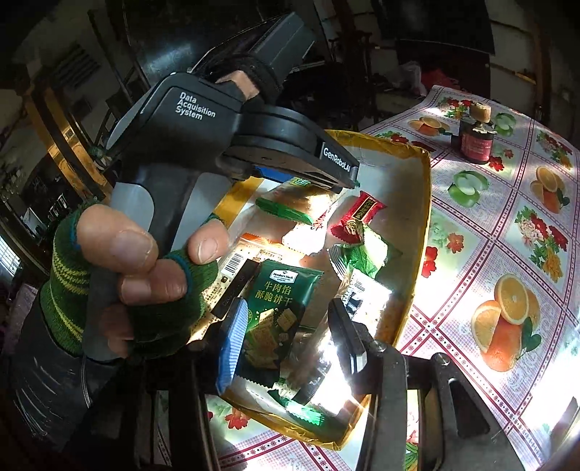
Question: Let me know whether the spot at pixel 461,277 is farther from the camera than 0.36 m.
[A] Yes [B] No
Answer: B

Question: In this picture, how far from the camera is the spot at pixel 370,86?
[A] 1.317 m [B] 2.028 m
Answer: A

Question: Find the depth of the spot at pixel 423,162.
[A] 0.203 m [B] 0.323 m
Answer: A

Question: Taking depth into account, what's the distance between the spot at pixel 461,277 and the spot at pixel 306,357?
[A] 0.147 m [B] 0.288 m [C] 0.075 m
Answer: A

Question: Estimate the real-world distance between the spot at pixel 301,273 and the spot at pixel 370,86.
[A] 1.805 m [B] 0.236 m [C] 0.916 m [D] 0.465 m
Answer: A

